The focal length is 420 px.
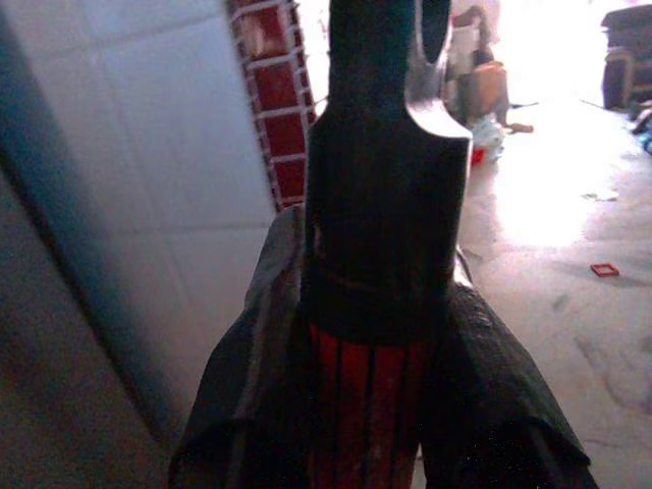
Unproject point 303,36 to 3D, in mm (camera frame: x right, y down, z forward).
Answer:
(-24, -190, 381)

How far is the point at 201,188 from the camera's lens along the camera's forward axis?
520mm

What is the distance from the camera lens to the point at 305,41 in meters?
0.383

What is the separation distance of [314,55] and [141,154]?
0.864ft

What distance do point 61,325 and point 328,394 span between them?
1.836 ft

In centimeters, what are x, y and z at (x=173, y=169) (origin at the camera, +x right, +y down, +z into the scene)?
(-19.4, -9.2, 51.9)

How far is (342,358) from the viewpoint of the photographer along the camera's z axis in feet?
0.206

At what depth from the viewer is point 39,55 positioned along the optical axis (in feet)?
1.636

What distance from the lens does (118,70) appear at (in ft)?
1.556

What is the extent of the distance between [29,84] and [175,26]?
243mm

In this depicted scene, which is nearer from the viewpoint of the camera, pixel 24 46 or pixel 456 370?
pixel 456 370

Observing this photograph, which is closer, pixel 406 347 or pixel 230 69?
pixel 406 347

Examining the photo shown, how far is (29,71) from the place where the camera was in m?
0.515

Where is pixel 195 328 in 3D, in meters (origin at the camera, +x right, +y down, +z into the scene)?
(-0.208, 0.132, 0.649)

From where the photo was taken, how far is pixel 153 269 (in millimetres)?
617

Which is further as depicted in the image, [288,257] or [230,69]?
[230,69]

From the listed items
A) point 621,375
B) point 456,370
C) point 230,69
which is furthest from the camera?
point 621,375

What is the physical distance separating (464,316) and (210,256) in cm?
53.6

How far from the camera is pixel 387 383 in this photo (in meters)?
0.064

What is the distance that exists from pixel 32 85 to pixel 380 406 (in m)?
0.637

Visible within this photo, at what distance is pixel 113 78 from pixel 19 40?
0.128 metres

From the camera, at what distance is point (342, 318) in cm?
6.0

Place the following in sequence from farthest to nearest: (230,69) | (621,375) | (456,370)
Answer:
(621,375) → (230,69) → (456,370)
